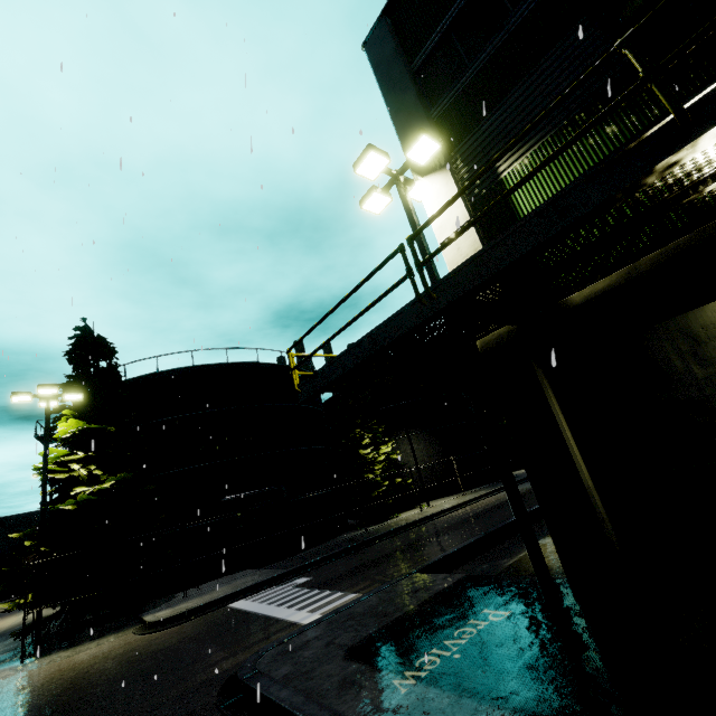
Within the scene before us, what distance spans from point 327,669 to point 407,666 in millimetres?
1478

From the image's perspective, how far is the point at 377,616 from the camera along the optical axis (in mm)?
7711

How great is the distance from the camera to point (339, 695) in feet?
16.9

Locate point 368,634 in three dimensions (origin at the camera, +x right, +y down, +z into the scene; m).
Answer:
(0.21, 5.36, 6.93)

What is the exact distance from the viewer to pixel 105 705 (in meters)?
7.51

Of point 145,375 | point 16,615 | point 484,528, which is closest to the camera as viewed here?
point 484,528

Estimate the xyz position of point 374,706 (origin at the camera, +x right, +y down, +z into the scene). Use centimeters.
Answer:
(21, 456, 468)

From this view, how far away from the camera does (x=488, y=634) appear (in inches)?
226

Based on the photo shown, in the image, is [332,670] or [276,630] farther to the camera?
[276,630]

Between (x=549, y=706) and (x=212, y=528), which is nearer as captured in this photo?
(x=549, y=706)

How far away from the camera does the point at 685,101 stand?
3039 millimetres

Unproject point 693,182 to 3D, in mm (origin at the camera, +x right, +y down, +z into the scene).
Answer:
(3912, -2044, 4180)

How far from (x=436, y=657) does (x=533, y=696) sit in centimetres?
173

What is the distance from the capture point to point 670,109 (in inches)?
120

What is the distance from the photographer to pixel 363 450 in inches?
1121

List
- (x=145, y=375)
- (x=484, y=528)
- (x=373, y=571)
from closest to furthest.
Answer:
(x=373, y=571) < (x=484, y=528) < (x=145, y=375)

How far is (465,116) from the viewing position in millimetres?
8273

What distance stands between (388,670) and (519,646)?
6.50 ft

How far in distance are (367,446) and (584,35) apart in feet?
95.3

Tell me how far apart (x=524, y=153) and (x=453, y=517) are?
18.7 metres

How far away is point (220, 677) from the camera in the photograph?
741cm

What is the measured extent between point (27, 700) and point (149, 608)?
6869mm

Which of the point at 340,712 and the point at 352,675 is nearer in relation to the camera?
the point at 340,712
